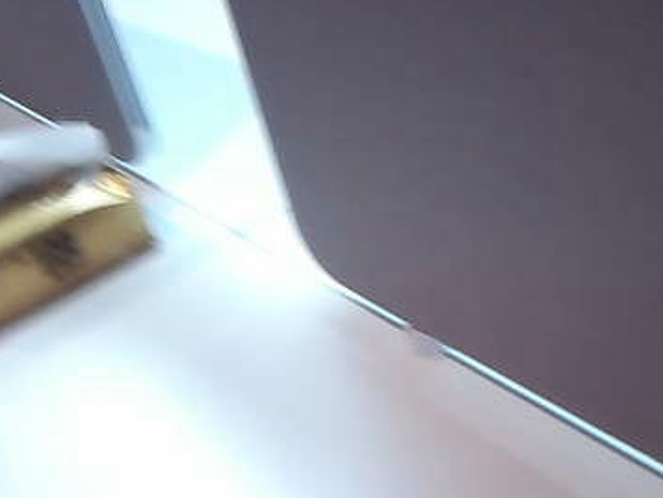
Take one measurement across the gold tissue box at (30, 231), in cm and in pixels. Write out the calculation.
Real size: about 6.9 cm
Edge pixels: (16, 196), (57, 293)
Apparent size = sqrt((57 - 16)^2 + (293 - 196)^2) = 105 px
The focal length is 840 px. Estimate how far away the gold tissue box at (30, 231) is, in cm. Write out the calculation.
Distance = focal length * real size / apparent size = 840 * 6.9 / 105 = 55.2 cm
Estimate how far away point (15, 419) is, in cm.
49.4
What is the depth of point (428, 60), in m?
0.334
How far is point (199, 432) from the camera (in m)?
0.464
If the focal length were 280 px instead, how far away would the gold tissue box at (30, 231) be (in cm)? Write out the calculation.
Distance = focal length * real size / apparent size = 280 * 6.9 / 105 = 18.4 cm
